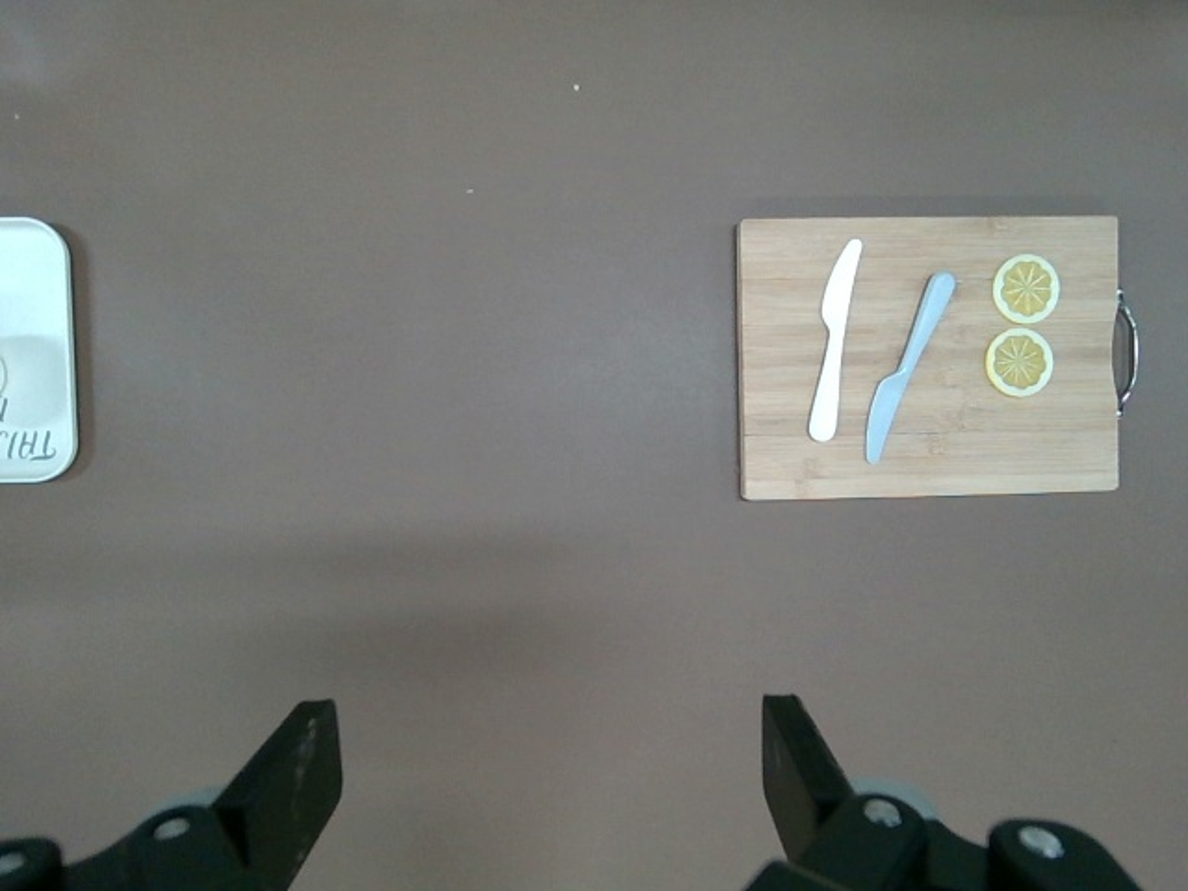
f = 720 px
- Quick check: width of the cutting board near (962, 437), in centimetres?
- 32.4 centimetres
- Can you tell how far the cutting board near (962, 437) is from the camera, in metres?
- 0.614 metres
